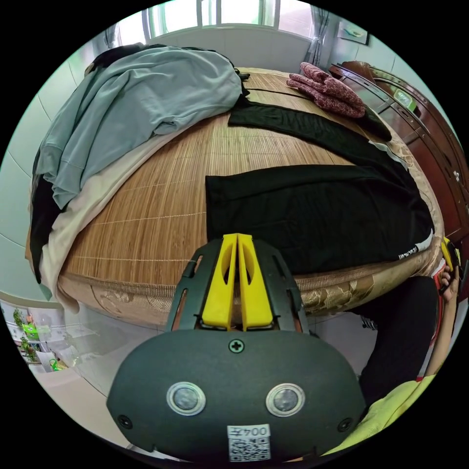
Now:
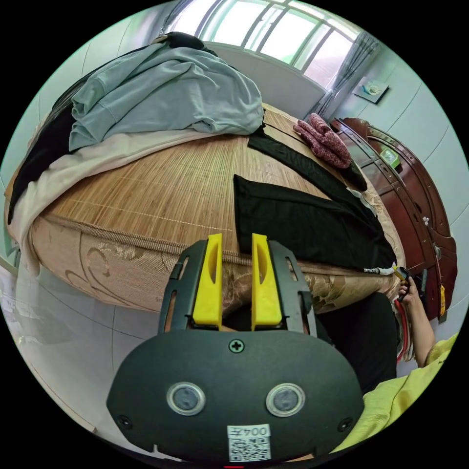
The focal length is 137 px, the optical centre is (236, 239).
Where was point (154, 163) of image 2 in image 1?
[126, 195]
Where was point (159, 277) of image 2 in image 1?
[153, 313]
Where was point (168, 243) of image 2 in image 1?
[148, 285]
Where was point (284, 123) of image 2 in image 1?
[275, 82]
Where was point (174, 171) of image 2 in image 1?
[144, 198]
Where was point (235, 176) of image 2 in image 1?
[207, 179]
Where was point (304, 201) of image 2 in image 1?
[311, 179]
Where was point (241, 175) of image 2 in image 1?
[218, 172]
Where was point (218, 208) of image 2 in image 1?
[190, 232]
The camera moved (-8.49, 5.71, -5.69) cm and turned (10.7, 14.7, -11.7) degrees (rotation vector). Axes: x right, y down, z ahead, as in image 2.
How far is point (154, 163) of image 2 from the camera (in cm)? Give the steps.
Same point in image 1: (126, 195)
Lens distortion: too large to triangulate
Depth by eye ≈ 23.1 cm
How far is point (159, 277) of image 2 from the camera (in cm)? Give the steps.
Same point in image 1: (153, 313)
Lens distortion: too large to triangulate
Depth by eye ≈ 16.6 cm
